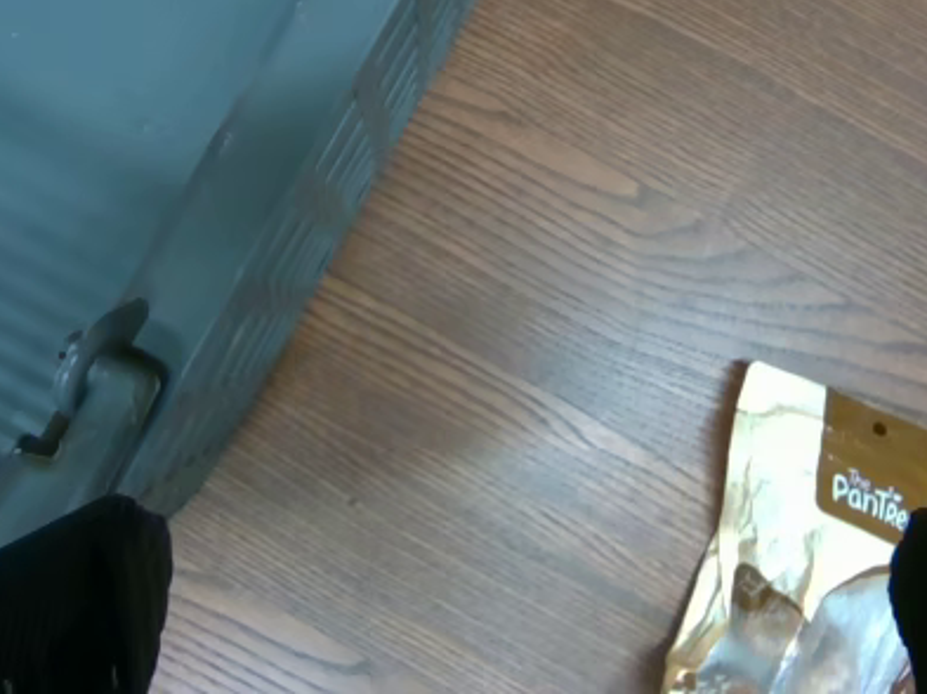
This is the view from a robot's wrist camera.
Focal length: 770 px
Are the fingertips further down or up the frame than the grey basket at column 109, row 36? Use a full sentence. The fingertips are further down in the frame.
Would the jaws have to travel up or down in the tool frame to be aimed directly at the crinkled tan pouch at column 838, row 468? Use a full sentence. In the gripper's frame, the vertical direction toward the crinkled tan pouch at column 838, row 468 is down.
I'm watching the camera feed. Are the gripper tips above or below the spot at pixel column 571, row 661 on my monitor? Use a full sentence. The gripper tips appear above the spot at pixel column 571, row 661 in the shot.
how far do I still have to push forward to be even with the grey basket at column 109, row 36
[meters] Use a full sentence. The along-axis distance from the fingertips to the grey basket at column 109, row 36 works out to 0.337 m.
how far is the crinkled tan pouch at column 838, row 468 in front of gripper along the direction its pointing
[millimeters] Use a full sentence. The crinkled tan pouch at column 838, row 468 lies ahead of the gripper tips, along the gripper axis, by 226 mm.
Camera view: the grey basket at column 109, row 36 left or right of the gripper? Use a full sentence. With the gripper as reference, the grey basket at column 109, row 36 sits to the left.
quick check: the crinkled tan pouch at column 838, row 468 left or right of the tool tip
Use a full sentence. To reach the crinkled tan pouch at column 838, row 468, the hand has to go right.
